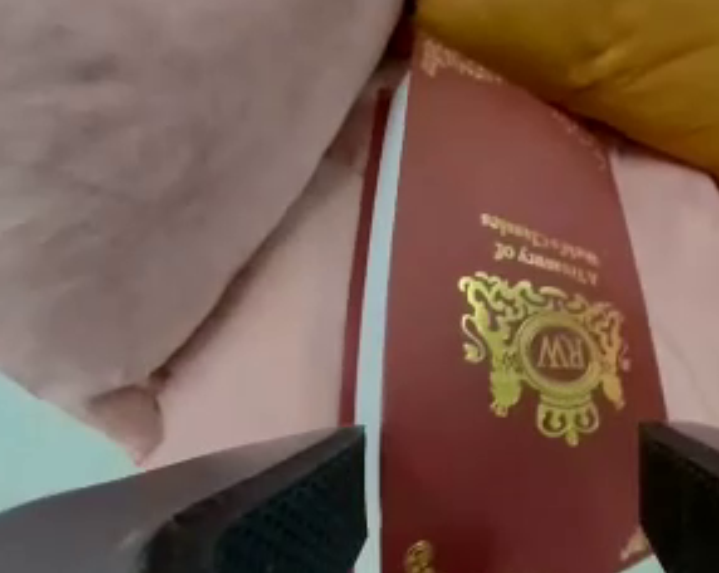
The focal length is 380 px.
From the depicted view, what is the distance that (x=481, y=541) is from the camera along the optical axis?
11.0 cm

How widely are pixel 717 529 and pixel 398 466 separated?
0.287 feet

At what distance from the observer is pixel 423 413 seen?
121 mm

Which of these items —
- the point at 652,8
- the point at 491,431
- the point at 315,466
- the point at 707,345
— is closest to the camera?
the point at 315,466

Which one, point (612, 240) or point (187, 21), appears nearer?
point (187, 21)

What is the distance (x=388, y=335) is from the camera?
0.126 m

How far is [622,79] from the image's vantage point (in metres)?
0.199

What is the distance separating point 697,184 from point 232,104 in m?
0.373

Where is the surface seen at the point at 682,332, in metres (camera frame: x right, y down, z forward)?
(0.222, 0.040, 0.204)

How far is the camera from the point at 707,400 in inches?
6.87

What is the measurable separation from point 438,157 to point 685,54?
0.209 meters

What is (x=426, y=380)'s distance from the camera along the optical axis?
0.411 feet

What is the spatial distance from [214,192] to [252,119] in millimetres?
25

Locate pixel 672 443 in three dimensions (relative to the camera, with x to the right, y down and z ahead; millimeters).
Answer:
(59, 34, 56)

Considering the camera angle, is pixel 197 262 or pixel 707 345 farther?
pixel 707 345

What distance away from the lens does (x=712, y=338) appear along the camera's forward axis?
7.69 inches

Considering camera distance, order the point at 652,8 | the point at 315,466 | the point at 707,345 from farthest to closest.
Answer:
the point at 707,345
the point at 652,8
the point at 315,466

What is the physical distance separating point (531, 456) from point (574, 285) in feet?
0.278

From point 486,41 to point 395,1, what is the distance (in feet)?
0.232

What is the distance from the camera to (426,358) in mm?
128

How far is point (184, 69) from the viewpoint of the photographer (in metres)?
0.090

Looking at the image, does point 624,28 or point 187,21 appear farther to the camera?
point 624,28

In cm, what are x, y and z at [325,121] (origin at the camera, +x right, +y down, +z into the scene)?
(-1.8, -7.2, 16.4)
